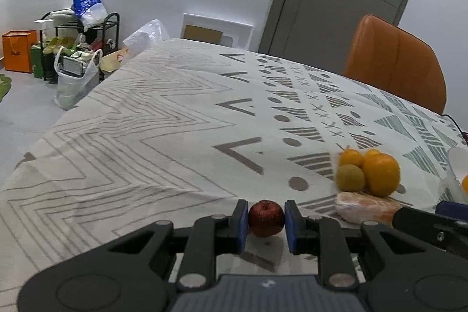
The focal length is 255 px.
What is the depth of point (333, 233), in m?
0.089
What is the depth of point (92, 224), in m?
0.128
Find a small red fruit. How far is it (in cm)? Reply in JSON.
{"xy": [266, 217], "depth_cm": 13.4}
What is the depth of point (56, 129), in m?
0.174
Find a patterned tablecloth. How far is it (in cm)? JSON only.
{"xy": [140, 137], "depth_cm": 20.0}
